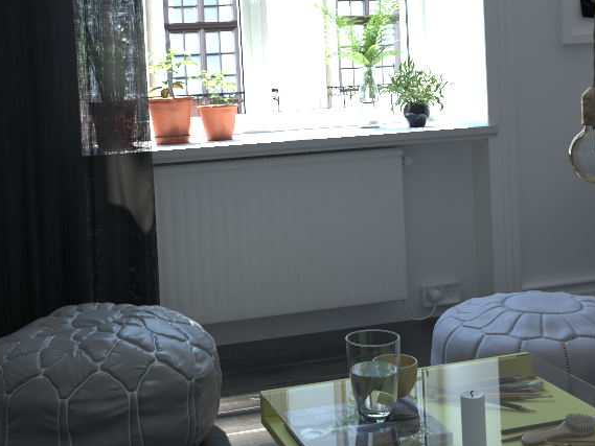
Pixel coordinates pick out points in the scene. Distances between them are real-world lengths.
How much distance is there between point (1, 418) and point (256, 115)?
184 centimetres

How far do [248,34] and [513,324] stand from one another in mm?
1888

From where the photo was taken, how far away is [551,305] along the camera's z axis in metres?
2.50

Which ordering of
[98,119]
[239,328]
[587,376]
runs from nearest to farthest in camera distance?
[587,376], [98,119], [239,328]

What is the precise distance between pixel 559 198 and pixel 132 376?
6.95 ft

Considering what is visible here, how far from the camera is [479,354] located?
233 centimetres

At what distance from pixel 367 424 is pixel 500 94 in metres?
6.79

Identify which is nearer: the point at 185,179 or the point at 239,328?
the point at 185,179

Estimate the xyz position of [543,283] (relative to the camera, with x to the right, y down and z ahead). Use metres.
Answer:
(0.98, 0.24, 3.81)

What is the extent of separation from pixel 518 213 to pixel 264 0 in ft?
4.42

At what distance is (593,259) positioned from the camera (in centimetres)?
388

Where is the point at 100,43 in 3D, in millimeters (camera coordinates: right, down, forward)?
(-661, -602, 3027)

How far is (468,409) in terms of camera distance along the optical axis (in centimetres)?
134

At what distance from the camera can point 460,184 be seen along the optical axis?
149 inches

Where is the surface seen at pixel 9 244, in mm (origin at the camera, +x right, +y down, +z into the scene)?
(-944, 72, 3015)

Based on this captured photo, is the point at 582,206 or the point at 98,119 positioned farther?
the point at 582,206

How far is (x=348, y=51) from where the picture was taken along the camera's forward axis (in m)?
3.76

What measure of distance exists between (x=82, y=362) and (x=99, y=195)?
2.89ft

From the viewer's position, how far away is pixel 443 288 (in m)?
3.80

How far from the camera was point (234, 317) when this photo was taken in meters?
3.47

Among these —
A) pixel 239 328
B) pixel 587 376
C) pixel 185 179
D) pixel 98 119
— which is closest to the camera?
pixel 587 376

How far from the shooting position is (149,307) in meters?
2.69

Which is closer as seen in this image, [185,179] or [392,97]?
[185,179]
